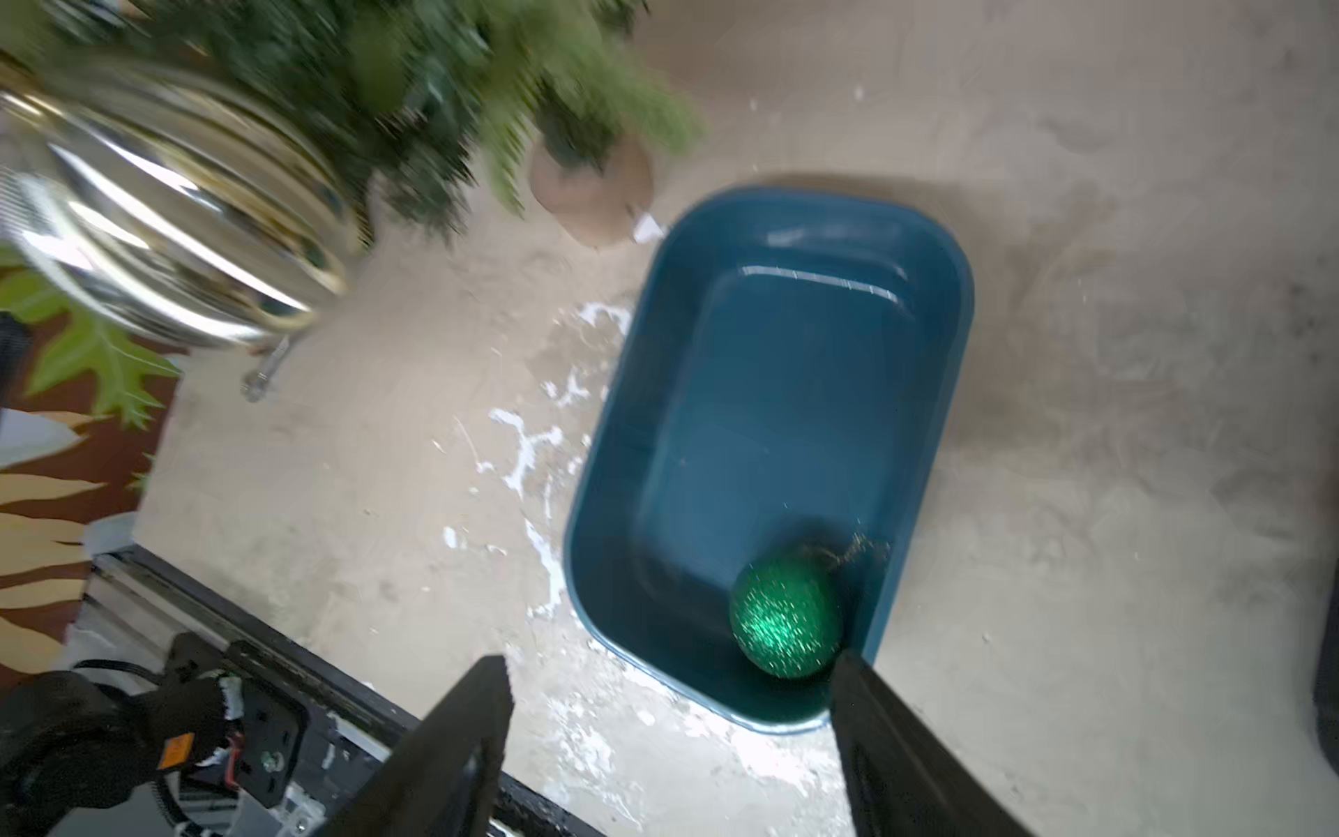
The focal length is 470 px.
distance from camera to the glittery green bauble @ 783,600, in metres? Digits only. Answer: 0.229
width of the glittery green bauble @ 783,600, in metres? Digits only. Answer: 0.054
